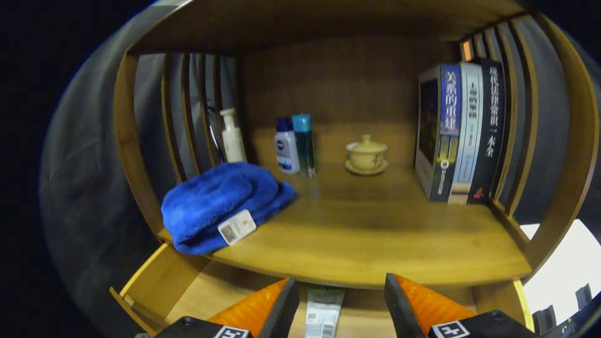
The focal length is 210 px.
Out of the saucer near (373, 172) and the white tag near (237, 227), closest to the camera is the white tag.
Out of the spot at pixel (464, 324) and the pale wooden drawer near (182, 291), closest to the camera is the spot at pixel (464, 324).
Out of the spot at pixel (366, 85) and the spot at pixel (448, 185), closest to the camera is the spot at pixel (448, 185).
